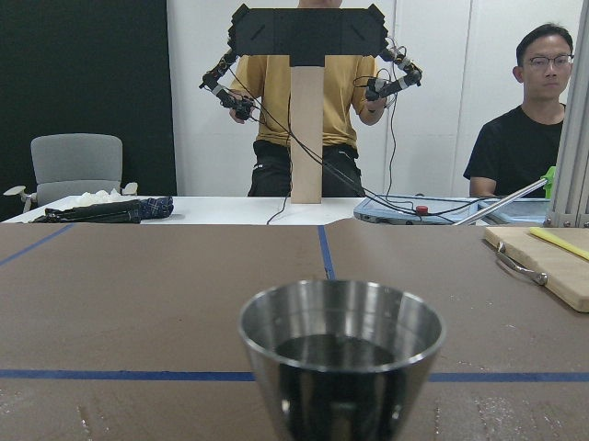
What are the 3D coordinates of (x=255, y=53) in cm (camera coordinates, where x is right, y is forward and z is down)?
(-11.0, 119.1, -47.2)

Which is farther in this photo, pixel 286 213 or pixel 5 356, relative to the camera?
pixel 286 213

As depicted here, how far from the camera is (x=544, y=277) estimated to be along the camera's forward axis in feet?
1.496

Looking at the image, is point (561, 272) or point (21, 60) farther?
point (21, 60)

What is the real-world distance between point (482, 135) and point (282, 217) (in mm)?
993

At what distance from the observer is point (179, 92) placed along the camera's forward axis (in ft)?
7.903

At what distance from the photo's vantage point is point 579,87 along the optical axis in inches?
24.15

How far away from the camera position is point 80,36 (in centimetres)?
217.6

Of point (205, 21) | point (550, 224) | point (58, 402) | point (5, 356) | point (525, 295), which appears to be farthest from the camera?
point (205, 21)

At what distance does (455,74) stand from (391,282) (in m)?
2.315

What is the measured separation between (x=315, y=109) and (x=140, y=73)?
1422 millimetres

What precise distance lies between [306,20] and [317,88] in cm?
17.9

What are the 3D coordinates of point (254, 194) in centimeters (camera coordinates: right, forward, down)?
(-15.1, 159.6, -10.7)

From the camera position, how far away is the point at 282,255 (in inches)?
21.88

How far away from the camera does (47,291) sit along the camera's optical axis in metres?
0.446

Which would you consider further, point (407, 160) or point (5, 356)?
point (407, 160)

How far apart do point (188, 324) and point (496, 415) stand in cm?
25.1

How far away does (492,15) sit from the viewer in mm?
2365

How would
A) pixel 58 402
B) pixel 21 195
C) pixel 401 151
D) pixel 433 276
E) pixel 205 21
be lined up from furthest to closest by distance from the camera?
pixel 401 151, pixel 205 21, pixel 21 195, pixel 433 276, pixel 58 402

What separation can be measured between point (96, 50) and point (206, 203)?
4.747 feet

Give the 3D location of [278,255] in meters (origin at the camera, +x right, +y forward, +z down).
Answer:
(-0.022, 0.556, 0.043)

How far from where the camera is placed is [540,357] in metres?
0.333

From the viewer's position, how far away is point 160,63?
2.253 metres
